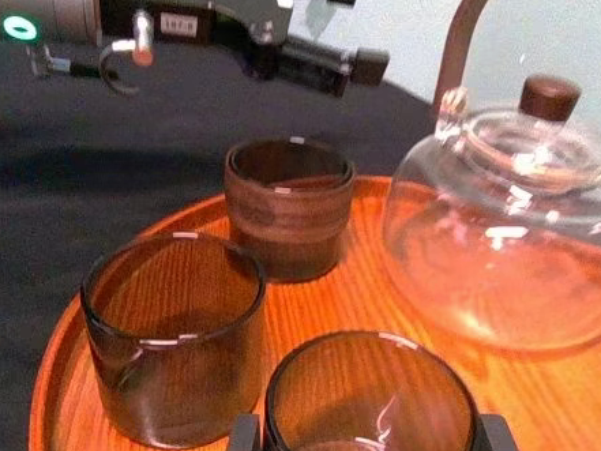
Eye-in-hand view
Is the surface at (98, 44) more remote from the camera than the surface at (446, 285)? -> Yes
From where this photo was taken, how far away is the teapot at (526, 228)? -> 24 cm
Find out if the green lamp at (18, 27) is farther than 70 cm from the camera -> No
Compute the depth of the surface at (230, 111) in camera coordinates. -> 54 cm
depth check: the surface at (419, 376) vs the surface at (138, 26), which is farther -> The surface at (138, 26)
